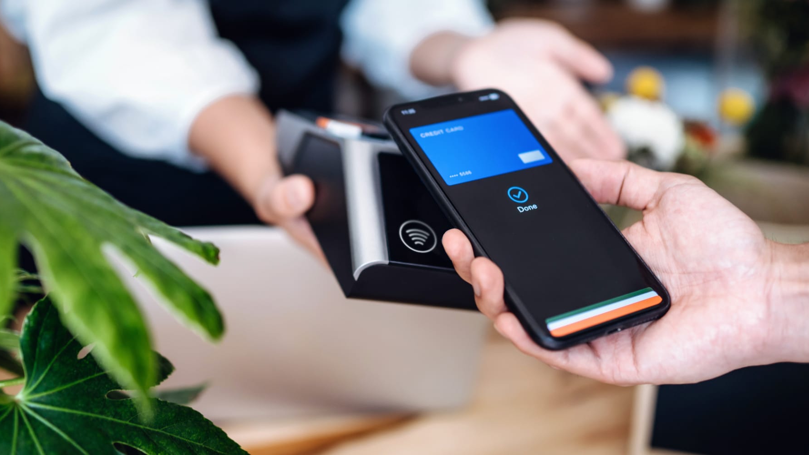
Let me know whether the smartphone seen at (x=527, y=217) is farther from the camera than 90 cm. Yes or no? no
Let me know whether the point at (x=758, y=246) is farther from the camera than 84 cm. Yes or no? no
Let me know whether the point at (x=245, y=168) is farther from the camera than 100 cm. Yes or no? no
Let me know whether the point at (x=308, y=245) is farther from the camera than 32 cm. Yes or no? yes
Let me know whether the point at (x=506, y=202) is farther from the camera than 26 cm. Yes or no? yes
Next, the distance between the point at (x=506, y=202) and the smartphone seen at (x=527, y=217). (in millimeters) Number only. 12
